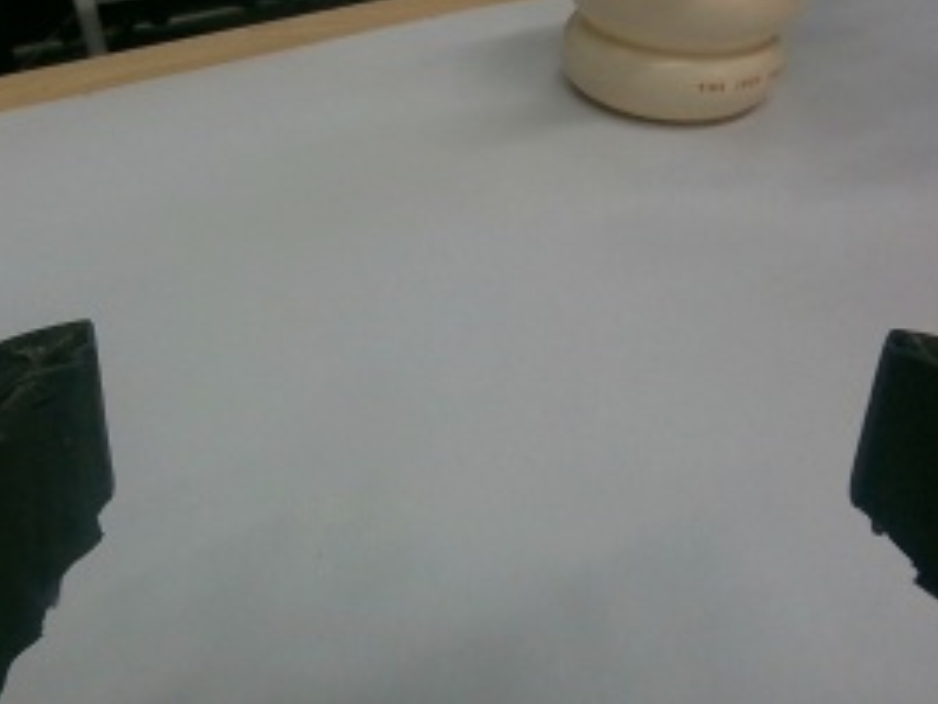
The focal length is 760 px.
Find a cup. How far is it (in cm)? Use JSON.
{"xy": [687, 26], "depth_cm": 31.3}
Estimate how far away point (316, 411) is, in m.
0.219
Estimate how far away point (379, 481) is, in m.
0.200
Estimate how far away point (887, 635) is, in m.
0.168
